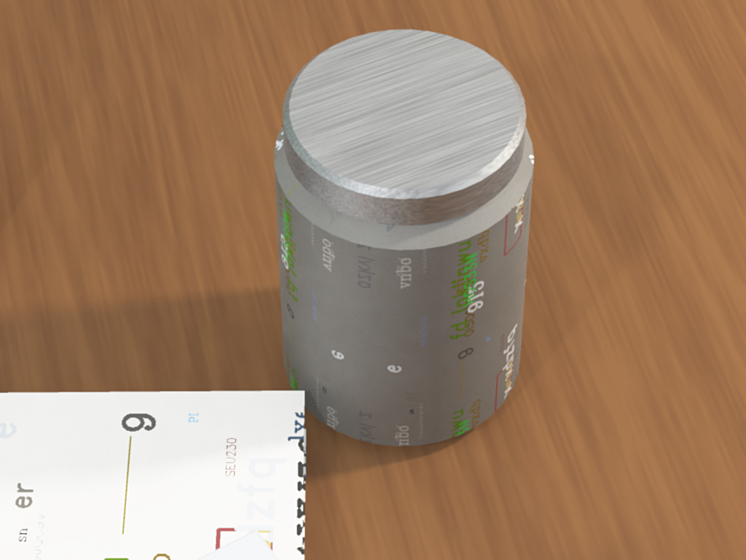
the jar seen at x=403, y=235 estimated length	13.3 centimeters
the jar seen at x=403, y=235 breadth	7.6 centimeters
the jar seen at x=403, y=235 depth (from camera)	66.9 centimeters
